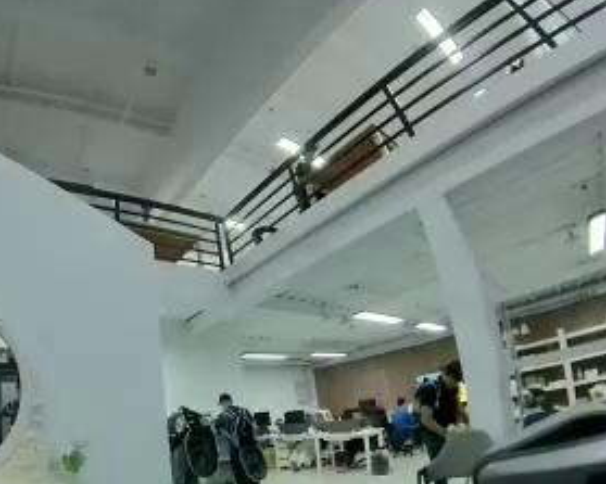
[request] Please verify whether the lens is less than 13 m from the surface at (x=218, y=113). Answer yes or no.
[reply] Yes
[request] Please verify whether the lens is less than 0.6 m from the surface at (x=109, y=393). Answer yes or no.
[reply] No
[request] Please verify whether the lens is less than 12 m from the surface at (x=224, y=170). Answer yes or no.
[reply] Yes
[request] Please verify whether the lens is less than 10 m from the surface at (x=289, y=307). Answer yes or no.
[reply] Yes
